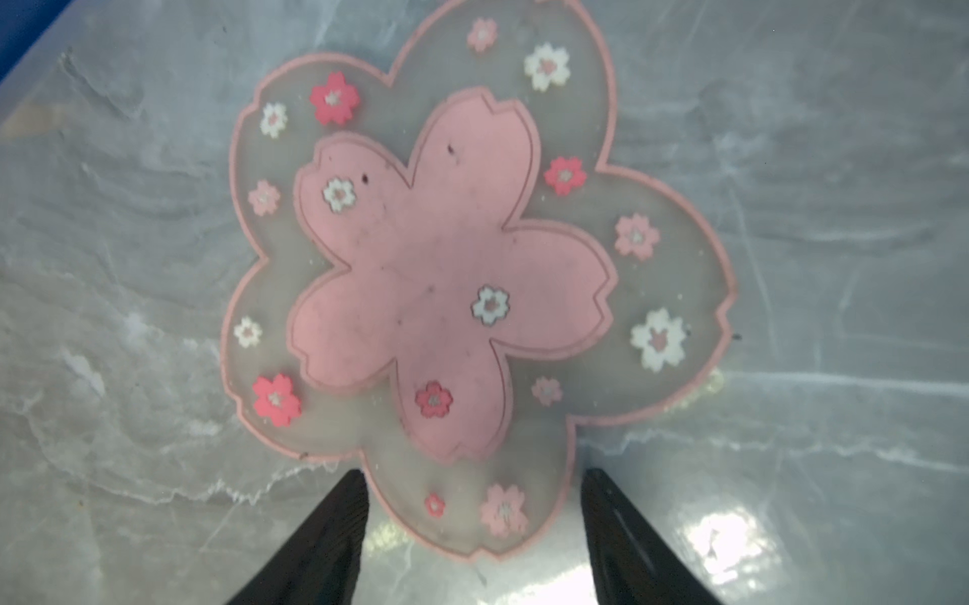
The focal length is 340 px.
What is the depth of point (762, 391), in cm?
8.9
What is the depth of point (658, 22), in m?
0.09
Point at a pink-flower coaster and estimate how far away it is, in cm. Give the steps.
Location: (472, 322)
Opposite edges: (322, 54), (568, 485)
Size in the image = √((568 - 322)² + (485 - 54)²) = 496 px
Actual size ≈ 14.5 cm
Depth = focal length × actual size / size in the image = 340 × 14.5 / 496 = 9.9 cm
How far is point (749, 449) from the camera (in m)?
0.09
